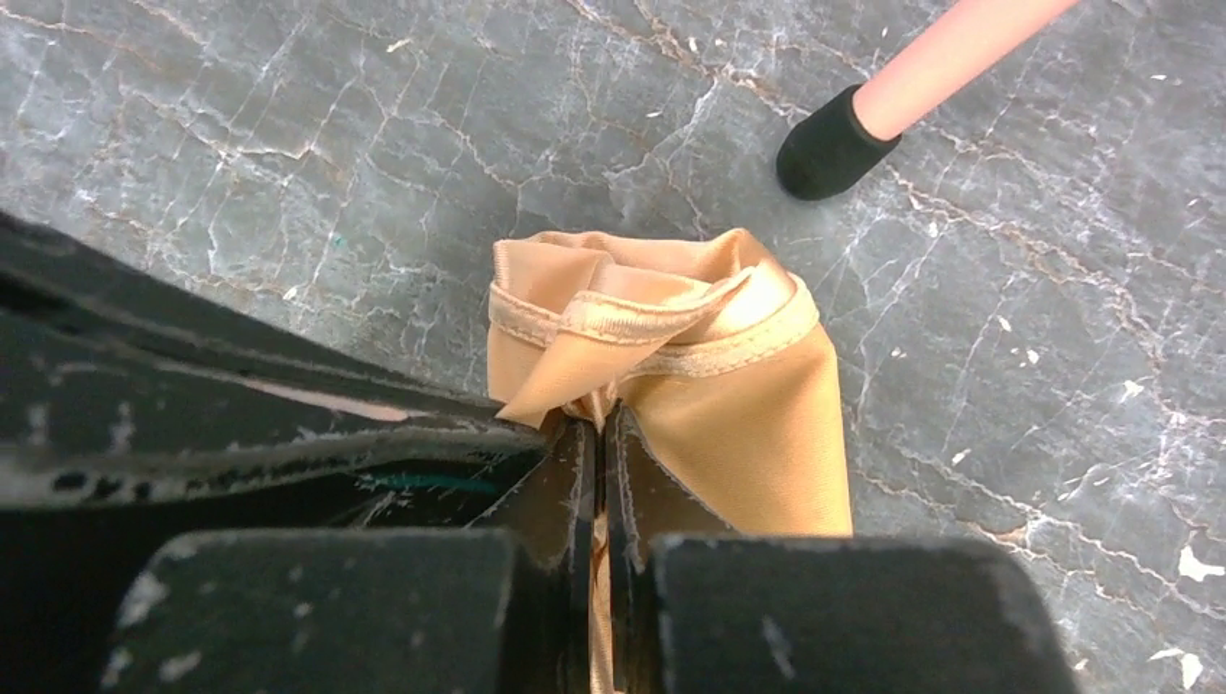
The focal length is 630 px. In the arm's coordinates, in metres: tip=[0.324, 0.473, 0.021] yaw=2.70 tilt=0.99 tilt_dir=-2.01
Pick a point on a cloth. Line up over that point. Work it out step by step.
Cloth: pixel (704, 311)
Going straight down, the gripper lands at: (603, 419)
Offset right in the image: about 0.019 m
Offset up in the image: about 0.021 m
Image right, in the arm's axes = (cos(yaw), sin(yaw)) = (cos(2.70), sin(2.70)) = (-0.904, 0.427)
Image up, in the arm's axes = (-sin(yaw), cos(yaw)) = (-0.427, -0.904)
Move = offset right * image right + offset up * image up = 0.019 * (-0.904, 0.427) + 0.021 * (-0.427, -0.904) = (-0.026, -0.011) m
Goal = tip + move = (0.324, 0.473) + (-0.026, -0.011) = (0.298, 0.462) m
Distance to move = sqrt((-0.026)^2 + (-0.011)^2) = 0.028 m
Lined up before moving (within 0.02 m)? 0.028 >= 0.02, so no
